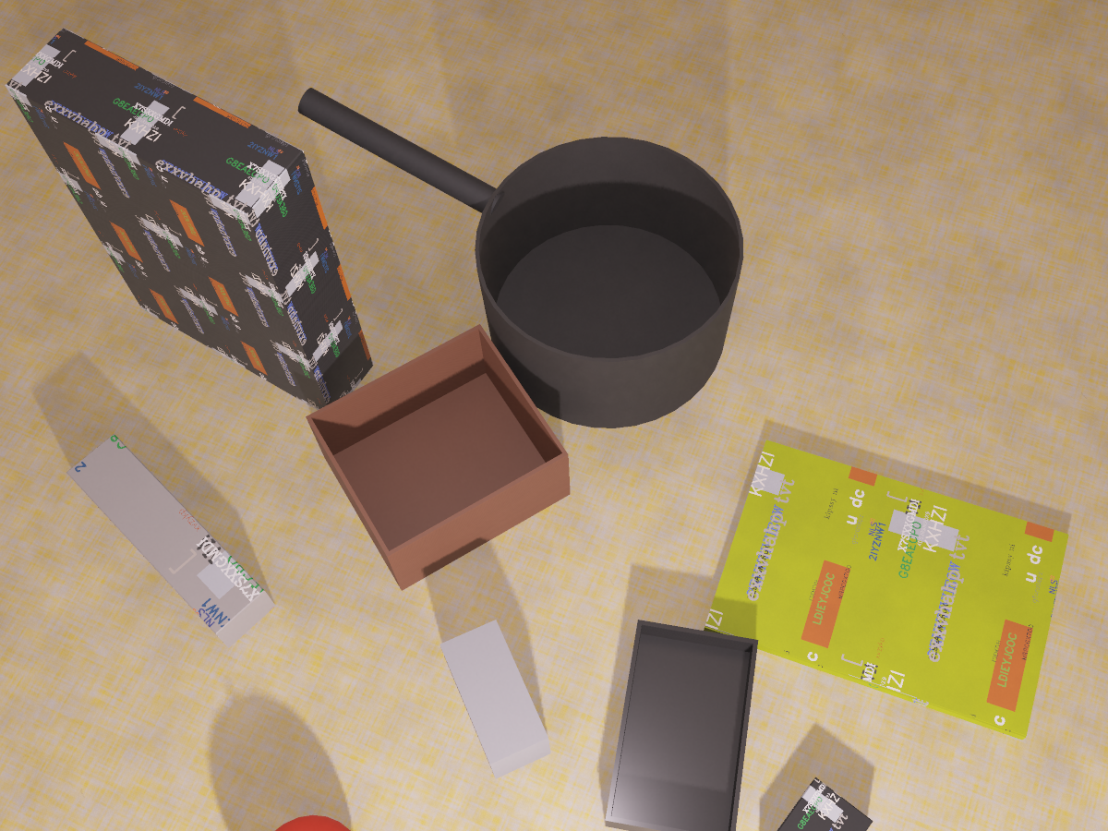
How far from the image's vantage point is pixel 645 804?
0.889 metres

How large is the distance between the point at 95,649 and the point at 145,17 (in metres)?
0.619

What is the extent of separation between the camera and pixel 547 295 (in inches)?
42.20

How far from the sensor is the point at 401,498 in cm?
99.6

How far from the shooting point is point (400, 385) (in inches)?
38.72

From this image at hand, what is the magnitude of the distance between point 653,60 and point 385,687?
0.618m

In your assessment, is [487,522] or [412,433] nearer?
[487,522]

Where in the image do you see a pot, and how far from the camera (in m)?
(590, 267), 1.083 m

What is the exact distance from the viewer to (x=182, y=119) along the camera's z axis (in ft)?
2.672

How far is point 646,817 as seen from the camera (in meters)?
0.885

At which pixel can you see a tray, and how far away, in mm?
[682,730], 911 mm

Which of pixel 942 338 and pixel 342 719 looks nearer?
pixel 342 719

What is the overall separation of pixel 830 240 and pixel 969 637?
35.5cm

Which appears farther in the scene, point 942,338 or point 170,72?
point 170,72

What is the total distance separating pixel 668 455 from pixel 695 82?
374mm

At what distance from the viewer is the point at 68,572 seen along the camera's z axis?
0.981 meters

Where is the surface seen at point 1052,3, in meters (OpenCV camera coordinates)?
(0.464, -0.384, 1.201)

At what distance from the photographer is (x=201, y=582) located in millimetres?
936

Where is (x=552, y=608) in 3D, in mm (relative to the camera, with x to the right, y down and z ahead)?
(-1, 143, 957)
